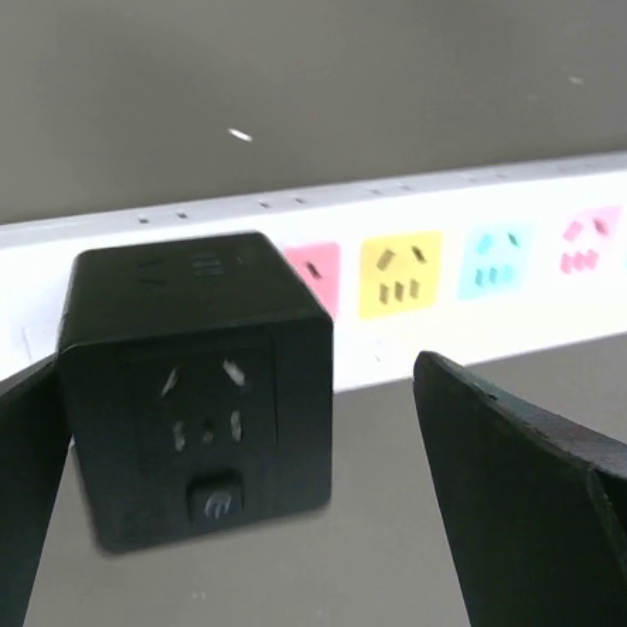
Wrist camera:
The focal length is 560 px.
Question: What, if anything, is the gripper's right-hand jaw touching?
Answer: The right-hand jaw isn't touching anything.

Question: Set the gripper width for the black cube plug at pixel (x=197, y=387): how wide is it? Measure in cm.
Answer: Approximately 6.5 cm

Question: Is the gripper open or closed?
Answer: Open

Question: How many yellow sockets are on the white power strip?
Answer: Just one

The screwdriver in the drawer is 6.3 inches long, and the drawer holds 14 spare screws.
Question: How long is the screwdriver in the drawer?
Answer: The screwdriver is 6.3 inches long.

